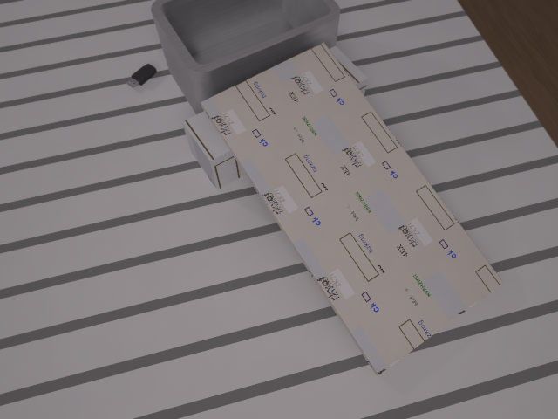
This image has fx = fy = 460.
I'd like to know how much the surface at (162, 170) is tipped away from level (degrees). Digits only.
0
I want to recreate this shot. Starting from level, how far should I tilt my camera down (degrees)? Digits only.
62
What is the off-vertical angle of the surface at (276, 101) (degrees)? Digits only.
77
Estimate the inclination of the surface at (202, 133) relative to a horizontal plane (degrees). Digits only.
0
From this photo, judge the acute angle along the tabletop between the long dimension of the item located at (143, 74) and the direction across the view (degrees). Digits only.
51
